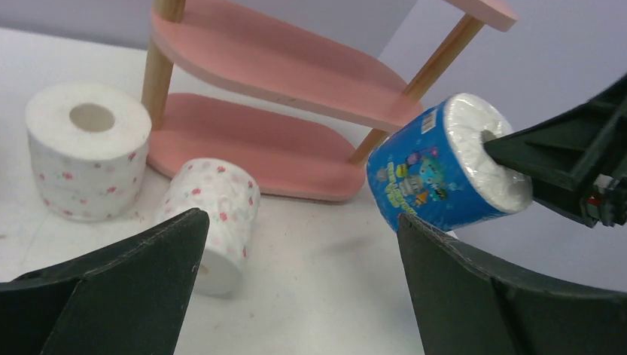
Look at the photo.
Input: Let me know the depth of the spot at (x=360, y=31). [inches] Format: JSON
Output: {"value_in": 30.9}
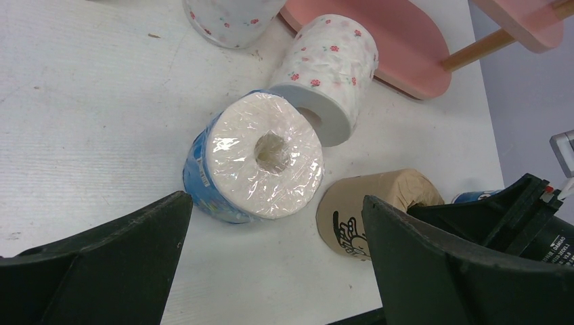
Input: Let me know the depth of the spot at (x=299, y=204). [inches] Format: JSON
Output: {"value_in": 10.1}
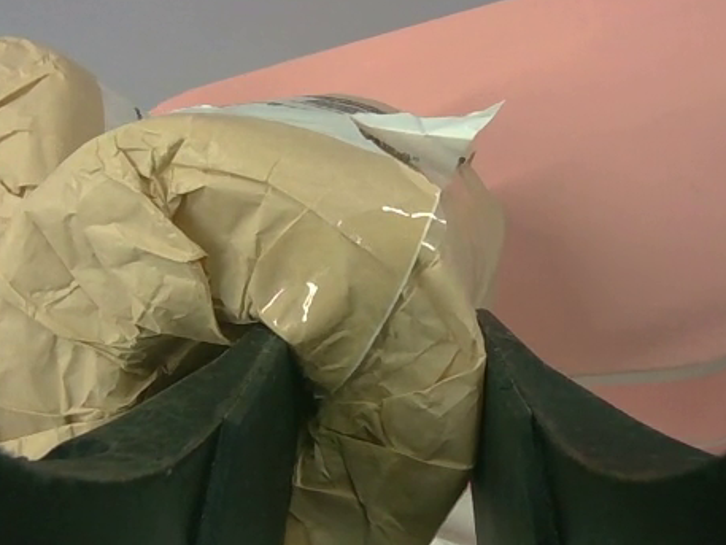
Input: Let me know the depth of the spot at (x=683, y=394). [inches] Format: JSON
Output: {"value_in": 14.5}
